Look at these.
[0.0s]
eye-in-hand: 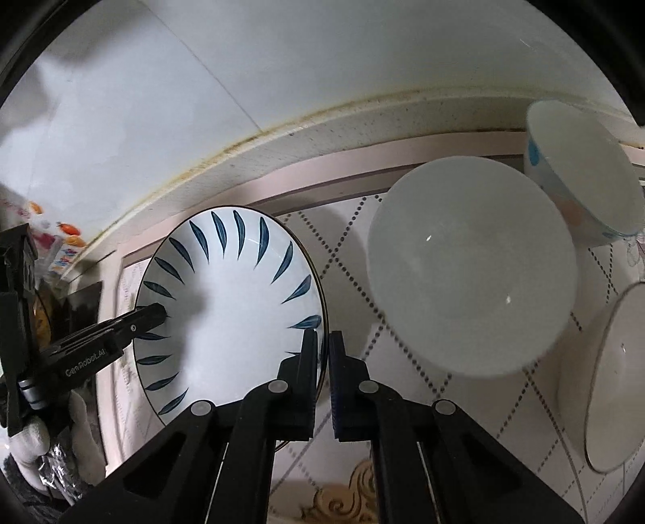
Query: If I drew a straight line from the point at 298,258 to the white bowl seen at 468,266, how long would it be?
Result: Roughly 11.6cm
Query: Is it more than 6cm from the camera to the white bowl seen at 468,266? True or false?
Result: True
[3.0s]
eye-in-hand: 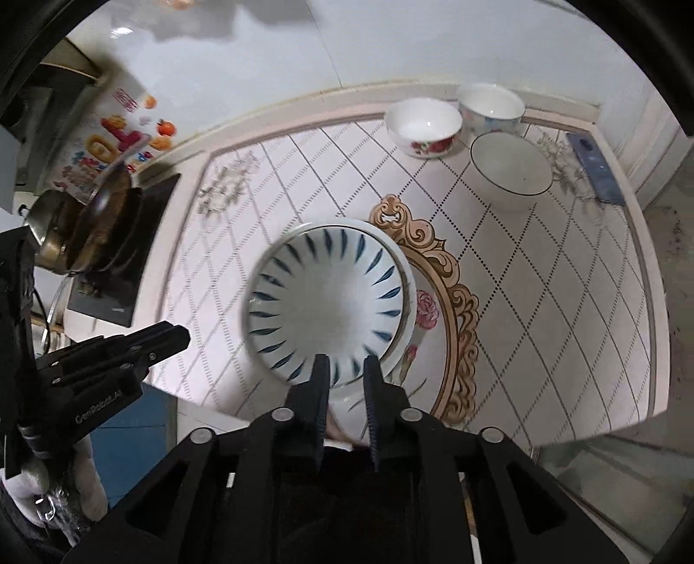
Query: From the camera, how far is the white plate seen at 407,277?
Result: Roughly 26.2cm
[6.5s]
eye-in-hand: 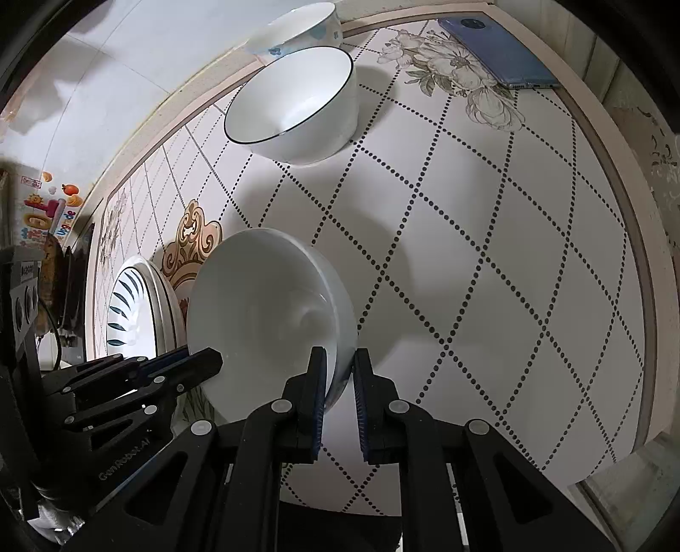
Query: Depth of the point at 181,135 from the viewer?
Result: Roughly 31.4cm
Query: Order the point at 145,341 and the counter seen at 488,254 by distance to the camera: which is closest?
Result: The counter seen at 488,254
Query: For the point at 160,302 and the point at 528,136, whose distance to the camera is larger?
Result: The point at 160,302
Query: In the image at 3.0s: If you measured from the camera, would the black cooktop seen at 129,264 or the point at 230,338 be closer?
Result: The point at 230,338
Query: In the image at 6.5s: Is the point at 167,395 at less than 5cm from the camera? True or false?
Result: False
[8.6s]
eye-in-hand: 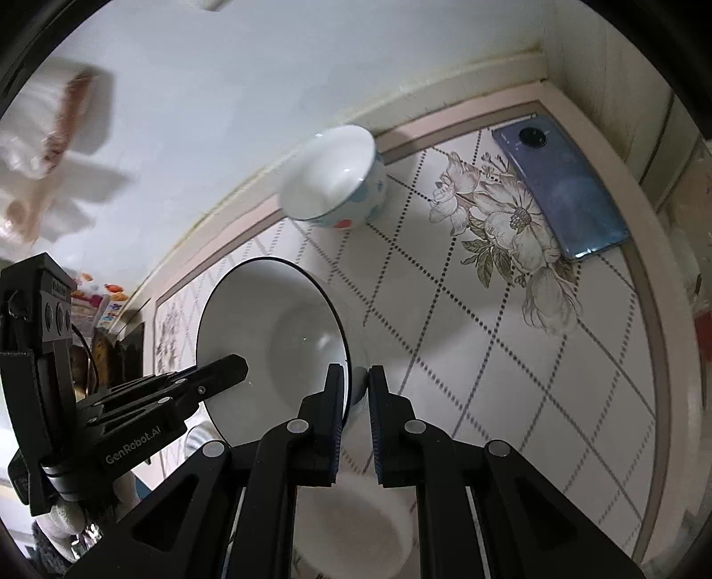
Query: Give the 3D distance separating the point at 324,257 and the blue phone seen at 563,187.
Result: Roughly 25.6cm
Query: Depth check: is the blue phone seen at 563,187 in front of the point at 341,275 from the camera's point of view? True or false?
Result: True
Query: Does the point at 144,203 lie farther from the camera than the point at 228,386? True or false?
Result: True
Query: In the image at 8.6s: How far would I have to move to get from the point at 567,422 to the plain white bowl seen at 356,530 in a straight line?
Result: Roughly 21.8cm
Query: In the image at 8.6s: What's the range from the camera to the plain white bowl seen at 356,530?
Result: Roughly 20.6cm
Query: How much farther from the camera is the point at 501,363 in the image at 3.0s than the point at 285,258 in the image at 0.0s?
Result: 8.6cm
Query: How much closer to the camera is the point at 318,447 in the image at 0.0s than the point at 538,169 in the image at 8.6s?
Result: 4.0cm
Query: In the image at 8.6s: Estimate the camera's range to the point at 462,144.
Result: Roughly 24.1cm
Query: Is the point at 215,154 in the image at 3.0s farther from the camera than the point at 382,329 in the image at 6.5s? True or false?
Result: True
